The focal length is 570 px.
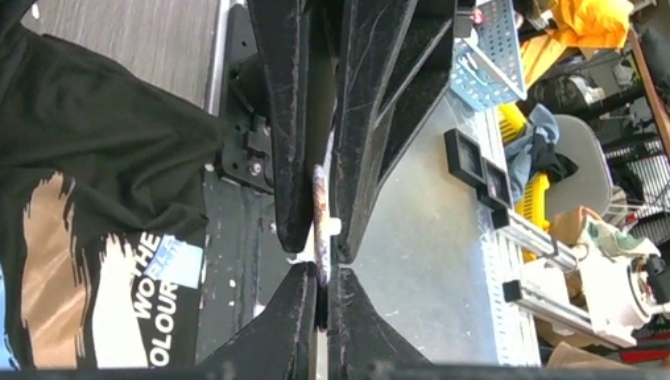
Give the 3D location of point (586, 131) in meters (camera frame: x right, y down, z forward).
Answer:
(0.703, -0.164, 1.601)

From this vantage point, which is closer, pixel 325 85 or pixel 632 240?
pixel 325 85

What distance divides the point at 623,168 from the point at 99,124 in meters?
3.646

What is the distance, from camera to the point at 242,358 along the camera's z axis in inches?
3.26

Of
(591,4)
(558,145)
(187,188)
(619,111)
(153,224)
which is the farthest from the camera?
(619,111)

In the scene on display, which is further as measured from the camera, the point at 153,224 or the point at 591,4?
the point at 591,4

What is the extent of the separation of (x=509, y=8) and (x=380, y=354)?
1.021 metres

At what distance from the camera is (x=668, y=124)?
8.719 feet

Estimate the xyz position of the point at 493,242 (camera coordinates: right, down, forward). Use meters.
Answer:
(0.233, 0.077, 0.838)

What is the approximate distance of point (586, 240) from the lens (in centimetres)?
123.4

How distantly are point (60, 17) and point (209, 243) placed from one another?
0.675 feet

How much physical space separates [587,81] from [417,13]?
3.604 metres

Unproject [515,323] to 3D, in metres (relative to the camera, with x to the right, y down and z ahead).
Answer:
(0.253, 0.188, 0.797)

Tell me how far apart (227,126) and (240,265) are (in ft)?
0.381

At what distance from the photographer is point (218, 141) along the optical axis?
457mm

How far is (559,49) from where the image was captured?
185.3 cm

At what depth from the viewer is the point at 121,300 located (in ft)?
1.249

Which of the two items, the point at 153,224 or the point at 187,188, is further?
the point at 187,188

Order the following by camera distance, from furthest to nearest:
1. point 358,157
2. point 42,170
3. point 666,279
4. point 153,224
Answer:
point 666,279, point 153,224, point 42,170, point 358,157

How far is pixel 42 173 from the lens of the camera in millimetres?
347

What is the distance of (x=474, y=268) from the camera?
2.536 feet

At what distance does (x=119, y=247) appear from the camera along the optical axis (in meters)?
0.384

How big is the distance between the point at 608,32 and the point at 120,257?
5.782ft
